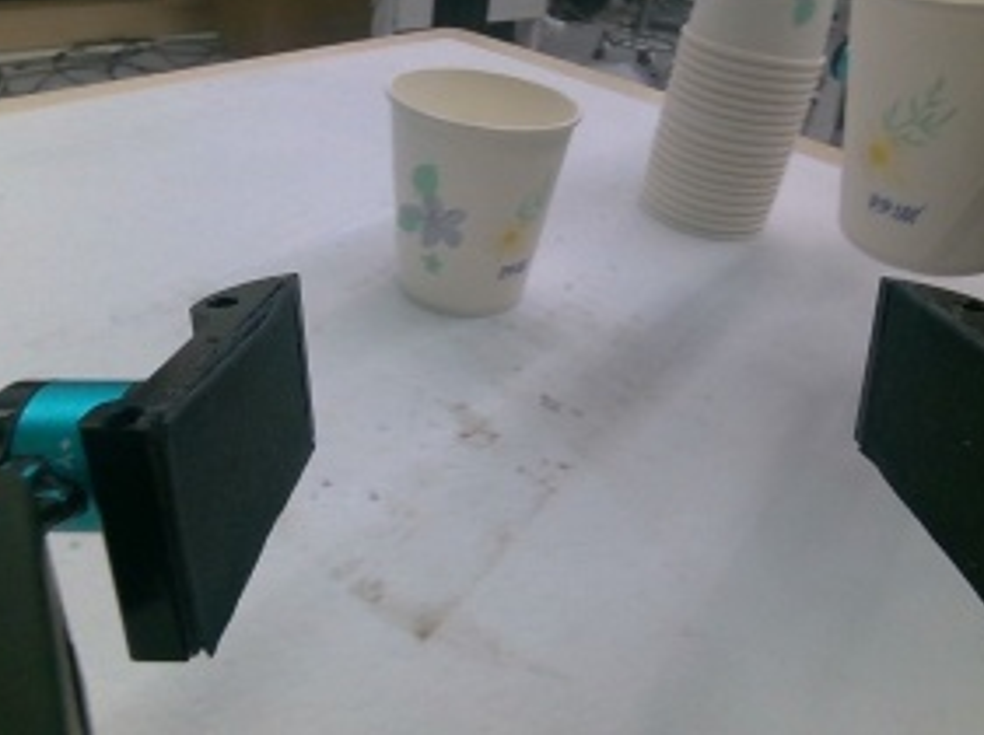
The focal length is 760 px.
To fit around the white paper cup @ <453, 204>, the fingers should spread 6 centimetres.
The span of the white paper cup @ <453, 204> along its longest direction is 10 centimetres.
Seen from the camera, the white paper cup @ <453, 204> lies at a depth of 27 centimetres.
